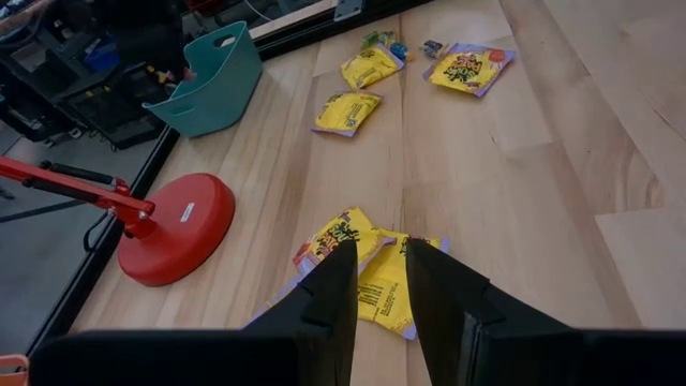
Q: Depth to the spot at (266, 266), please.
A: ~33.6 cm
Q: camera to the spot at (286, 140) distance pls
A: ~45.6 cm
Q: What is the Euclidean distance between the spot at (48, 354) and the spot at (226, 109)?
A: ~53.0 cm
Q: What's the depth to the spot at (170, 177)?
A: ~51.6 cm
Q: Depth to the spot at (225, 63), please.
A: ~50.3 cm
Q: Figure out whether the spot at (226, 109) or the spot at (48, 354) is nearer the camera.
A: the spot at (48, 354)
Q: Is the spot at (88, 266) in excess of 90 cm from the lens? (Y/N)
A: N
Q: Kindly provide the distance between the spot at (225, 63) and the spot at (170, 177).
A: ~18.6 cm
